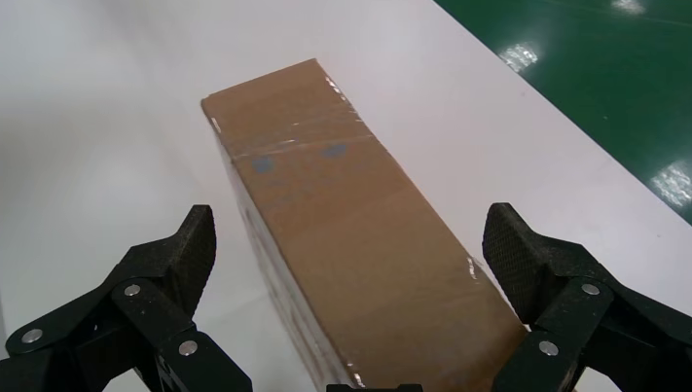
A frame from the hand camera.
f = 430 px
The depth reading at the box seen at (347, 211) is 146 millimeters.
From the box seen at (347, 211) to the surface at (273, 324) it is 245 millimeters.
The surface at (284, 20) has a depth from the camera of 538 millimeters.
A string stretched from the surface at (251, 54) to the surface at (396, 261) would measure 439 millimeters.
